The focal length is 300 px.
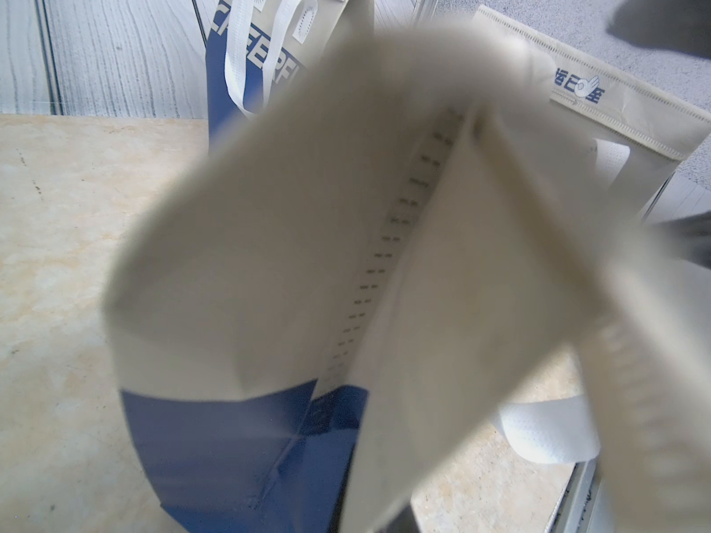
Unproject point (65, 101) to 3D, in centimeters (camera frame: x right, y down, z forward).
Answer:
(-37.1, -19.8, 40.7)

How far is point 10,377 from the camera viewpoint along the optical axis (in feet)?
0.664

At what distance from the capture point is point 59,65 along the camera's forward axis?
1.279 ft

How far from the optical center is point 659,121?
0.215 m

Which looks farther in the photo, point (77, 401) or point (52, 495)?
point (77, 401)

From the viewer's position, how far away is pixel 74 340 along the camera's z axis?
0.229m

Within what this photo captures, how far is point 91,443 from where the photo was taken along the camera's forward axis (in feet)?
0.628

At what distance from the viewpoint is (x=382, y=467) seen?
75 mm

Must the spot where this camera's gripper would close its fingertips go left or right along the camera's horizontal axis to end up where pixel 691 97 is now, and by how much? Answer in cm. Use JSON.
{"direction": "right", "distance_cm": 51.5}

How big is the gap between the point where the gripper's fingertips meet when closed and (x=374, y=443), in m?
0.018

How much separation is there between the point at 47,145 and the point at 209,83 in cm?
19.2

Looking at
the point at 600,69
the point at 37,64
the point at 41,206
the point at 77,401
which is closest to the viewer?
the point at 77,401

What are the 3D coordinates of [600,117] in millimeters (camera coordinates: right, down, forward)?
(186, -106, 229)

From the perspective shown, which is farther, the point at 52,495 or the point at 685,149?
the point at 685,149

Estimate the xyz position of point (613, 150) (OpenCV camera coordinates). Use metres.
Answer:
(0.196, -0.082, 0.227)

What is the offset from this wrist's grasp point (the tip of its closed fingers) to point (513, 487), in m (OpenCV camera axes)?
(0.142, 0.135, 0.169)

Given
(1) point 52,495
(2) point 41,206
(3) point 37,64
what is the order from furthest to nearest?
(3) point 37,64
(2) point 41,206
(1) point 52,495

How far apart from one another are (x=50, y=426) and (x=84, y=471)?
0.037 meters

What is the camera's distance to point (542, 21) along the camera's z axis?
0.574 metres

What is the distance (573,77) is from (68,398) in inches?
16.77

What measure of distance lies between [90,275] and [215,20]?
0.866ft

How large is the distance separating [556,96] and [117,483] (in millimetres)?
400

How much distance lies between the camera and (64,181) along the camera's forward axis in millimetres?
325

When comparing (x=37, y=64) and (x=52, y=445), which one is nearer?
(x=52, y=445)

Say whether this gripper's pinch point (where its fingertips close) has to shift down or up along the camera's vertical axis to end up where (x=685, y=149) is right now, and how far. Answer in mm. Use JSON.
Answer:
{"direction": "up", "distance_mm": 134}

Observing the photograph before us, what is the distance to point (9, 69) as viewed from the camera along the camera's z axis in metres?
0.366

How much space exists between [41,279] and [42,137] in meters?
0.204
